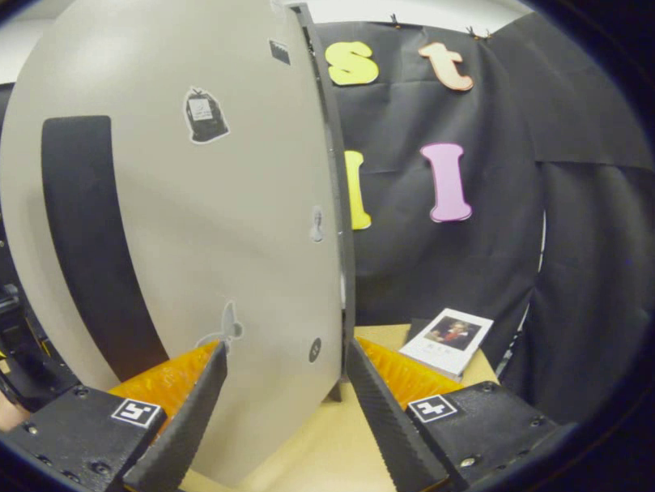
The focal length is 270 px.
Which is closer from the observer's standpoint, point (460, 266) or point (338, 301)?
point (338, 301)

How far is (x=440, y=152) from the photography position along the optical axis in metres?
0.765

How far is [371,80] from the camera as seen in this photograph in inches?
28.64

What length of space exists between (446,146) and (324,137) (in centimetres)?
62.5

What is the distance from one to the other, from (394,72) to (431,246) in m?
0.705

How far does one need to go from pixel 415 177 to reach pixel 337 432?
2.734ft

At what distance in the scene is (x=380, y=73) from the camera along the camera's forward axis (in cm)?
71.4

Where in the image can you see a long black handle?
(90, 246)

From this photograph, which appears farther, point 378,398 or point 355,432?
point 355,432

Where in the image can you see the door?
[211,214]

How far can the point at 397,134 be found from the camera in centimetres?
77.5

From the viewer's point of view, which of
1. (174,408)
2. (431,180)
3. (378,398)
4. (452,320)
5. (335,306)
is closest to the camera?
(174,408)

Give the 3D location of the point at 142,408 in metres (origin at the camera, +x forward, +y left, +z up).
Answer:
(0.054, 0.058, -0.064)

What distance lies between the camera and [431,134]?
759 millimetres

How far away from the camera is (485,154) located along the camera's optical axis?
75.0 cm

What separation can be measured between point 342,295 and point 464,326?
40.7 cm

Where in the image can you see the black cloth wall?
(567, 230)

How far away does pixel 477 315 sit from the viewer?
914mm

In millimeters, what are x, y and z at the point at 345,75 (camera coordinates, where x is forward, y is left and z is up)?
(729, -96, 668)

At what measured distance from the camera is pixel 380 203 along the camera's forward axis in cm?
83.9
